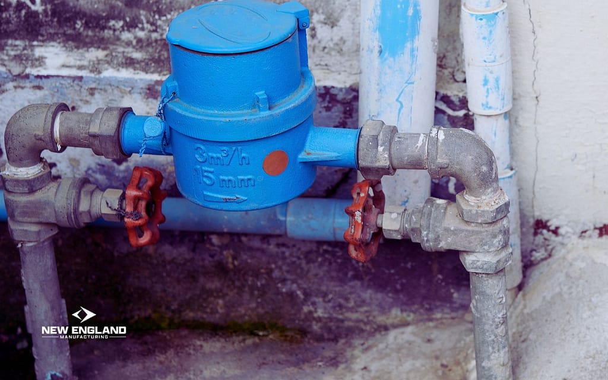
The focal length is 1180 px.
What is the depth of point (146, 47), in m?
0.825
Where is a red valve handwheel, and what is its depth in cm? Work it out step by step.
Pixel: (364, 219)
Opposite edges: (360, 260), (369, 179)
Size in the image = sqrt((369 - 360)**2 + (260 - 179)**2) = 81 px
Real size ~ 5.1 cm
Distance from the camera = focal length * real size / size in the image = 1180 * 5.1 / 81 = 74.3 cm
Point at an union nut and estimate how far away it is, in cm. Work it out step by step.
Pixel: (375, 149)
Opposite edges: (373, 179), (377, 120)
Size in the image = sqrt((377 - 373)**2 + (179 - 120)**2) = 59 px
Real size ~ 3.5 cm
Distance from the camera = focal length * real size / size in the image = 1180 * 3.5 / 59 = 70.0 cm
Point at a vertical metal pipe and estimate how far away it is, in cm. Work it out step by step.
Pixel: (44, 308)
Opposite edges: (34, 243), (54, 374)
Size in the image = sqrt((54 - 34)**2 + (374 - 243)**2) = 133 px
Real size ~ 8.8 cm
Distance from the camera = focal length * real size / size in the image = 1180 * 8.8 / 133 = 78.1 cm
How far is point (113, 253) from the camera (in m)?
0.893
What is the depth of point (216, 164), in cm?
68.4
